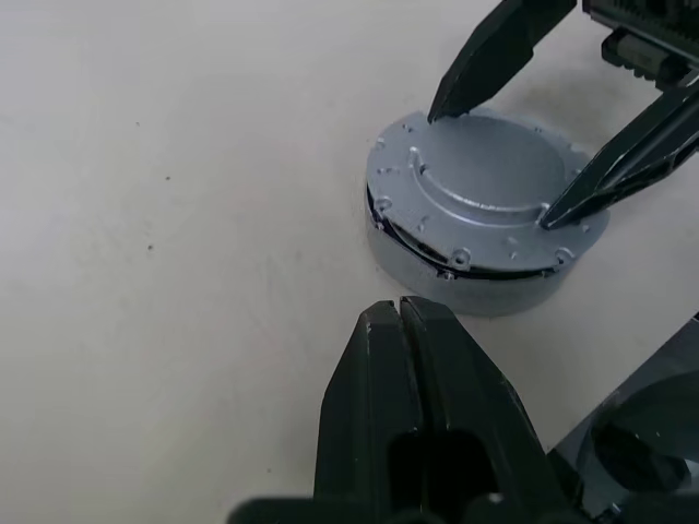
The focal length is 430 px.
Range to point (284, 209)? Roughly is fine.
approximately 7 inches
How much distance separates the camera from the motor housing @ (459, 286)? Roughly is fine.
approximately 6 inches
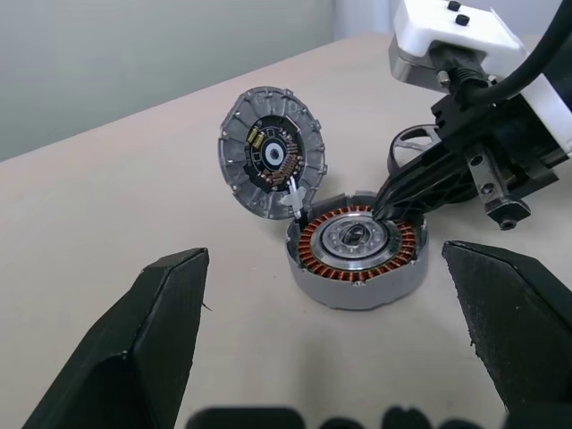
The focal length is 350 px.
Range to the housing @ (357, 277)? Roughly is fine.
approximately 7 inches
How much distance separates the camera from point (470, 168)? Roughly is fine.
approximately 7 inches
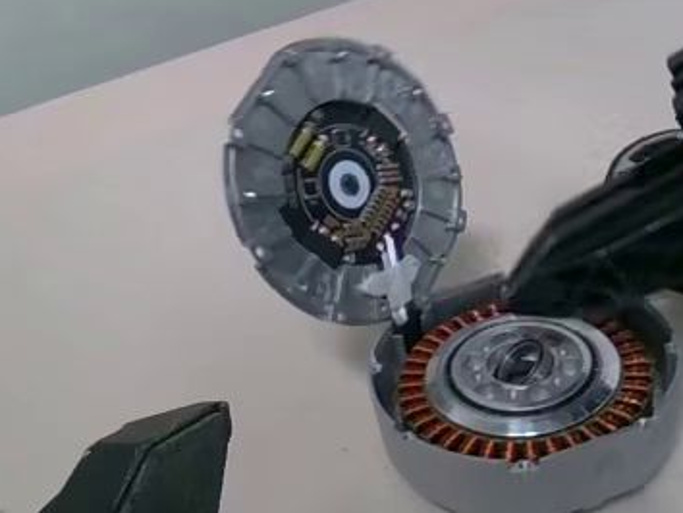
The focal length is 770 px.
Range to the motor housing @ (525, 419)? Roughly is fine.
approximately 7 inches
How much distance separates the camera from point (525, 500)? Roughly is fine.
approximately 7 inches
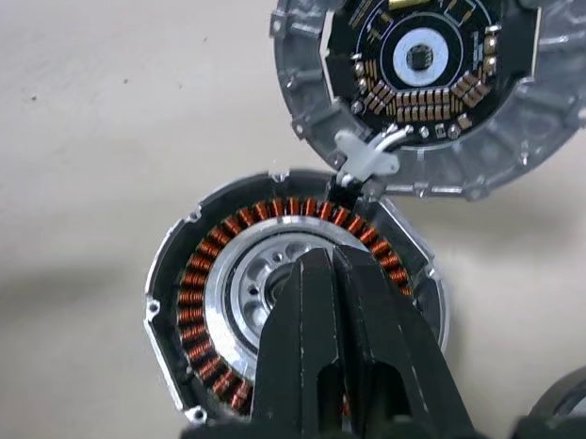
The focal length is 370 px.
Range to the small pale connector @ (369, 154)? Roughly is fine.
approximately 5 inches
How much distance separates the camera from the spoked rotor @ (259, 276)? Roughly is fine.
approximately 5 inches
